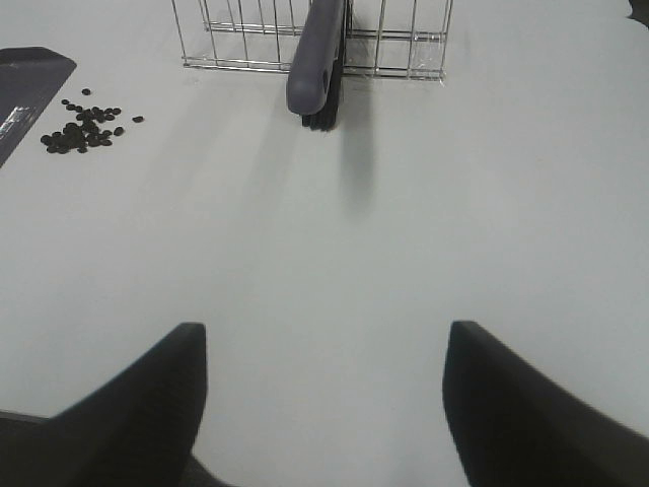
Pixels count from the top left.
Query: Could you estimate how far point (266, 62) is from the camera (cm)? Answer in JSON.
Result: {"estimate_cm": 59.7}
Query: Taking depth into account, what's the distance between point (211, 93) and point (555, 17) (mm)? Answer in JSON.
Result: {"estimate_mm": 438}
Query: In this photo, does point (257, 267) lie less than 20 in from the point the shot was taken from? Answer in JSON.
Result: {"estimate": true}
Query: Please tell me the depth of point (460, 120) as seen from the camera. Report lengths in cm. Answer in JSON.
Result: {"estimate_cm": 52.2}
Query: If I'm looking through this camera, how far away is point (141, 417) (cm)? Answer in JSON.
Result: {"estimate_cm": 8.0}
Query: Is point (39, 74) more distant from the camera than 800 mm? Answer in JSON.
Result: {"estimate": false}
